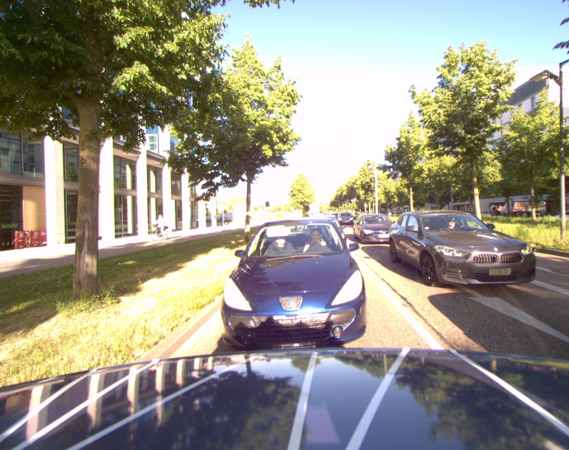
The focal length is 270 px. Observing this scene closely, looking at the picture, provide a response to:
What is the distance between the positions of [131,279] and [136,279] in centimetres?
21

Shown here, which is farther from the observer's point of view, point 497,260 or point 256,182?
point 256,182

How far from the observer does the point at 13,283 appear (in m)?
8.31

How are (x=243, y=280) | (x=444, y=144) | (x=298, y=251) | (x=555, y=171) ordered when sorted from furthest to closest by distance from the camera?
(x=555, y=171)
(x=444, y=144)
(x=298, y=251)
(x=243, y=280)

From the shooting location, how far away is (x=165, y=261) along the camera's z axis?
10466 mm

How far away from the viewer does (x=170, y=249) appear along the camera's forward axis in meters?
14.8

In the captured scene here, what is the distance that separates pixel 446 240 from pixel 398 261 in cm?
210

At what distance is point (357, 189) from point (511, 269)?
41.8 metres

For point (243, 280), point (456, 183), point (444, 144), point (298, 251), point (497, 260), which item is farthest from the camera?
point (456, 183)

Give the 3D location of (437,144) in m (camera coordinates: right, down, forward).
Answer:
(8.87, -4.58, 14.18)

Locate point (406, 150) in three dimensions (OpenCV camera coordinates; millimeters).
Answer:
(10697, -6438, 21805)

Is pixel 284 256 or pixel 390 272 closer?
pixel 284 256

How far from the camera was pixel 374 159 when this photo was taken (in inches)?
1668

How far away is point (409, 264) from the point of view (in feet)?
19.8

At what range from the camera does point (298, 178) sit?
176 ft

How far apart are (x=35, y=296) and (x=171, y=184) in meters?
22.7

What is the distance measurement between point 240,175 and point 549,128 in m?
26.5

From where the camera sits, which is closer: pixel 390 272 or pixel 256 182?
pixel 390 272

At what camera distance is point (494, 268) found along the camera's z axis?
4179 mm

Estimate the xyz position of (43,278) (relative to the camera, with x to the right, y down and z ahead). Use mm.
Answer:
(-6952, 1558, 8844)

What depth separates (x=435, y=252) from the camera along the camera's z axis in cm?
471

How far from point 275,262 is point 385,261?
5.37 meters

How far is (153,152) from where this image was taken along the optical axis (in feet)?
83.4
